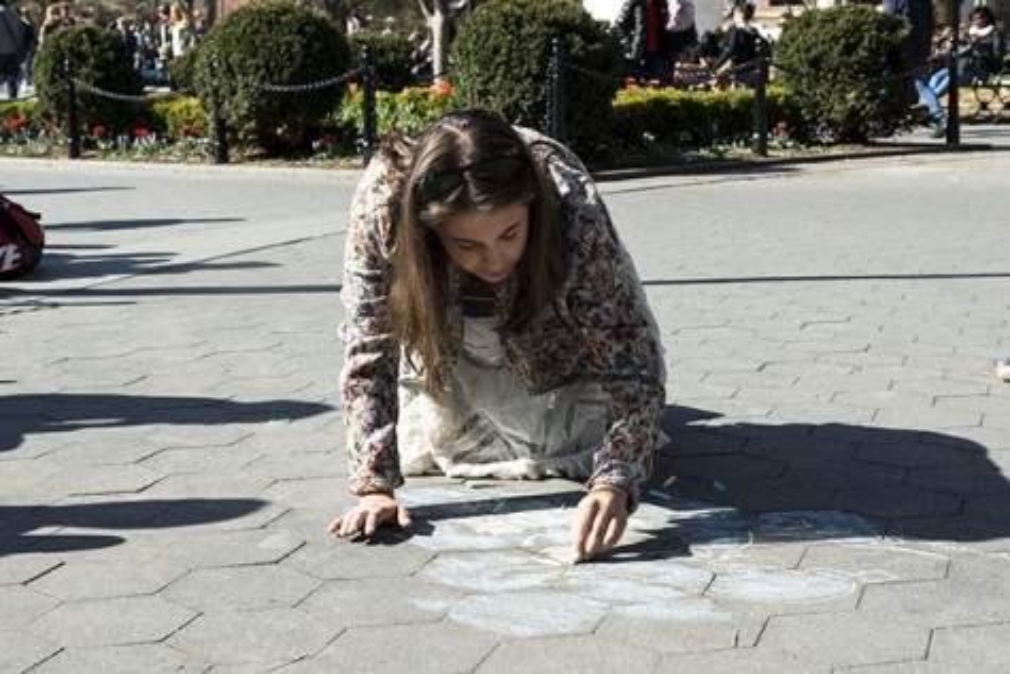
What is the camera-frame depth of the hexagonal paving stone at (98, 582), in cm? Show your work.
Edges: (30, 584), (182, 574)
Actual span across the view ≈ 33.6 cm
Span in pixels = √((182 - 30)² + (584 - 574)²) = 152 px
Focal length ≈ 1430 px
Distance = focal length · actual span / span in pixels = 1430 · 33.6 / 152 = 316.1 cm
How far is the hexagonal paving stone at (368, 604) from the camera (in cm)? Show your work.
Edges: (303, 602), (452, 602)
Actual span across the view ≈ 31.3 cm
Span in pixels = 452 - 303 = 149 px
Distance = focal length · actual span / span in pixels = 1430 · 31.3 / 149 = 300.4 cm
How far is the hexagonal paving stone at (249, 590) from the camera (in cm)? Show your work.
Edges: (162, 591), (318, 584)
Actual span across the view ≈ 34.0 cm
Span in pixels = √((318 - 162)² + (591 - 584)²) = 156 px
Distance = focal length · actual span / span in pixels = 1430 · 34.0 / 156 = 311.7 cm
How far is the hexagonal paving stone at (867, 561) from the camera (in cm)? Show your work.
Edges: (803, 561), (948, 561)
Actual span across the view ≈ 32.4 cm
Span in pixels = 948 - 803 = 145 px
Distance = focal length · actual span / span in pixels = 1430 · 32.4 / 145 = 319.5 cm
